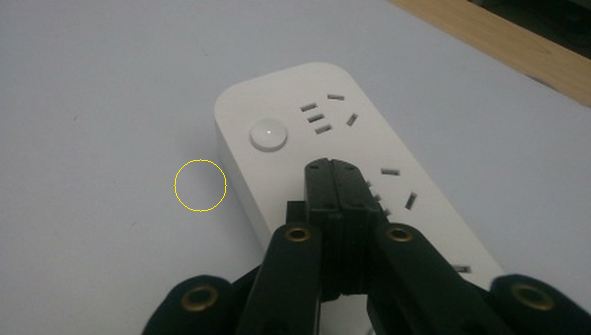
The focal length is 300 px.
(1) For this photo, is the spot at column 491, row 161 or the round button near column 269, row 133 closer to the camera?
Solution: That's the round button near column 269, row 133.
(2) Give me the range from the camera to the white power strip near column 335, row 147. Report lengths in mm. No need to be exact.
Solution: 124 mm or so.
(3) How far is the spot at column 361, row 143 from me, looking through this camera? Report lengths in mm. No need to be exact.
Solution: Around 127 mm.
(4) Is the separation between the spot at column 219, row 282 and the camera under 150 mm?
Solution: yes
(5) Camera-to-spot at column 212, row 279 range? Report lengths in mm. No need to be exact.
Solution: 61 mm, roughly.
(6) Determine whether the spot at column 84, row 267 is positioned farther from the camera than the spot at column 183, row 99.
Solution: no
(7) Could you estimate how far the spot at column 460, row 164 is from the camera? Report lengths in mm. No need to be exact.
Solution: About 170 mm from the camera.
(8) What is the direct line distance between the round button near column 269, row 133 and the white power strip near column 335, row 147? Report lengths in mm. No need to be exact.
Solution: Best guess: 27 mm.
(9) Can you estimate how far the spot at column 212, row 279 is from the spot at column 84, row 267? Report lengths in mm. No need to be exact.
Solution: It comes to 92 mm.
